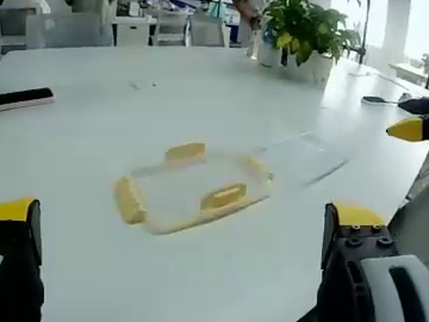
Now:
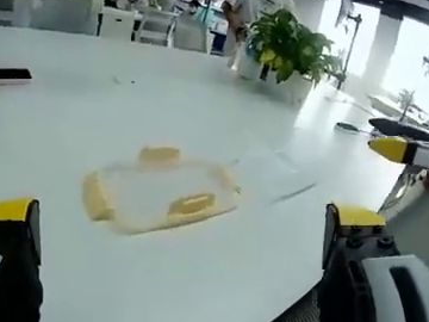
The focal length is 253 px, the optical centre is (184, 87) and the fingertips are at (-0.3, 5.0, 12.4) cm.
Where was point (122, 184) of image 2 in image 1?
[153, 185]
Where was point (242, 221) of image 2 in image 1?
[275, 208]
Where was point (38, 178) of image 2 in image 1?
[67, 189]
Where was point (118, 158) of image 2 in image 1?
[145, 160]
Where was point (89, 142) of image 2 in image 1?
[116, 149]
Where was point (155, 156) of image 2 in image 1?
[180, 154]
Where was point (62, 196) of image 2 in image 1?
[94, 203]
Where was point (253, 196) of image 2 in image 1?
[284, 181]
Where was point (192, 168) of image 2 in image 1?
[219, 161]
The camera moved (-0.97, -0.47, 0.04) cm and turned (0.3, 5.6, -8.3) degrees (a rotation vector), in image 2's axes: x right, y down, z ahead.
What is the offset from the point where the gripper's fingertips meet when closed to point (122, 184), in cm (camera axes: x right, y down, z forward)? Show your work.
Match in image 1: (153, 185)
Lens distortion: too large to triangulate
Depth by eye ≈ 28.6 cm
Right of the camera ≈ -7.6 cm
Down from the camera ≈ 11.8 cm
Offset = (right, down, depth) − fingertips = (-7.6, 11.8, 28.6) − (-0.3, 5.0, 12.4) = (-7.3, 6.8, 16.2) cm
Would the fingertips close on that exact spot? no
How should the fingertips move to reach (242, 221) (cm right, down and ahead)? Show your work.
Match in image 1: (275, 208)
Lens distortion: too large to triangulate
Depth by eye ≈ 27.3 cm
Right of the camera ≈ 7.1 cm
Down from the camera ≈ 16.3 cm
Offset = (right, down, depth) − fingertips = (7.1, 16.3, 27.3) − (-0.3, 5.0, 12.4) = (7.4, 11.3, 14.9) cm
Would the fingertips close on that exact spot? no
